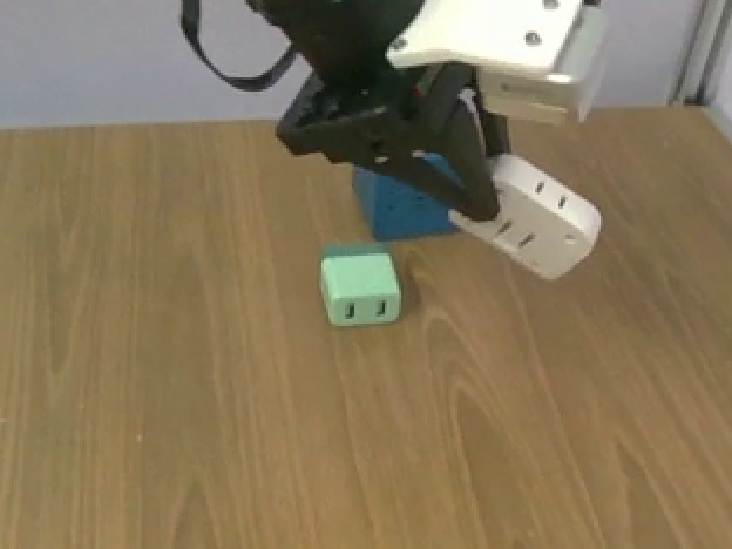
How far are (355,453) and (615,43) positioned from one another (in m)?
0.480

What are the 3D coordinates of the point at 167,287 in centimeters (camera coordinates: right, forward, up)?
(-11.4, 54.5, -0.8)

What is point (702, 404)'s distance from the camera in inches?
19.41

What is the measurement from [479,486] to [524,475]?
24 mm

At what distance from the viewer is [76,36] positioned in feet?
2.274

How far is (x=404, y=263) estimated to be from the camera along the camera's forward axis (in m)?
0.575

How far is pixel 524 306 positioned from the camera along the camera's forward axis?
549 millimetres

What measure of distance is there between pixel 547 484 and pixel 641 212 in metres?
0.261

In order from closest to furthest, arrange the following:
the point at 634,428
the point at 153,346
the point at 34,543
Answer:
the point at 34,543 → the point at 634,428 → the point at 153,346

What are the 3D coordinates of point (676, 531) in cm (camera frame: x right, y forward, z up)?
(15.0, 42.6, -12.4)

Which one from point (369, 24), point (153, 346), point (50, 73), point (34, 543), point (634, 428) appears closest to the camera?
point (369, 24)

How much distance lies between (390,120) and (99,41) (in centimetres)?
41.6

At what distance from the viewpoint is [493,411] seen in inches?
19.01

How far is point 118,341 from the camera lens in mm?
509

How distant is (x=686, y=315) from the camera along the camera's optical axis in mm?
552

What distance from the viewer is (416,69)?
358 mm

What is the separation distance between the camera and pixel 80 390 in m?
0.480

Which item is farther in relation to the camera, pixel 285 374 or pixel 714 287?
pixel 714 287

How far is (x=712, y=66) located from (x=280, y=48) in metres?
0.370

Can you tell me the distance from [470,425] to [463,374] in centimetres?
3.8

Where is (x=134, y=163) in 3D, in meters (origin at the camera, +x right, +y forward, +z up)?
(-0.155, 0.643, 0.074)

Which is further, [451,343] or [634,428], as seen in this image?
[451,343]

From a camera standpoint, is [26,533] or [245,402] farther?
[245,402]
